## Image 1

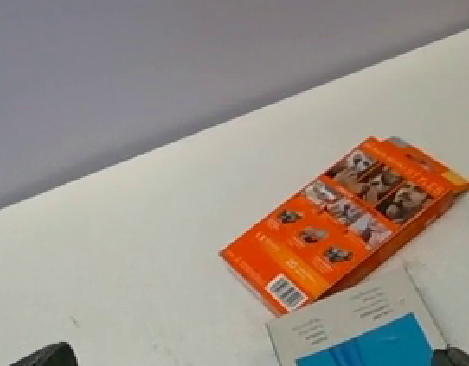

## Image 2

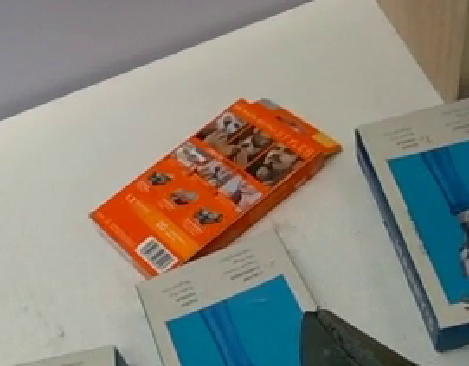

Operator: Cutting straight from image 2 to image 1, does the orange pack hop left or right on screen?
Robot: right
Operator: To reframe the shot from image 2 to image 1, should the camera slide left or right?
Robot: left
